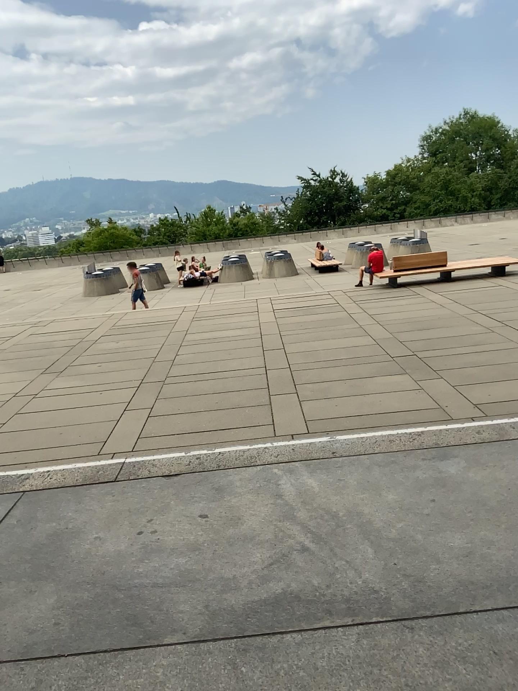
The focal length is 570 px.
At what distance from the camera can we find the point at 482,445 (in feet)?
11.0

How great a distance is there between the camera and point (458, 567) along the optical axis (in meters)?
2.23

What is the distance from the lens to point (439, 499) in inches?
109

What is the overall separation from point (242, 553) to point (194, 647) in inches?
21.9

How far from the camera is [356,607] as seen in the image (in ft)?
6.80

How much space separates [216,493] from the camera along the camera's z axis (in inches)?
121

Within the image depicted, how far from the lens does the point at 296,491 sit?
2.99 metres

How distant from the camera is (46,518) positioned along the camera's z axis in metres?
2.96

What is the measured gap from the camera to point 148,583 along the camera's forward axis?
2.34 metres

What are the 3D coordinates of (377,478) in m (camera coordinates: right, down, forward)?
(0.62, 0.71, 3.04)

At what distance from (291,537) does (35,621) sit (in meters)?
1.08

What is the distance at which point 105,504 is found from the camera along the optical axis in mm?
3043

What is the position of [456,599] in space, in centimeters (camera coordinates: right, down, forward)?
(70, 92, 206)

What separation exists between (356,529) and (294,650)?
2.53 ft

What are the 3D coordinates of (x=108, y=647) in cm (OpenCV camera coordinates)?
(-53, 106, 200)
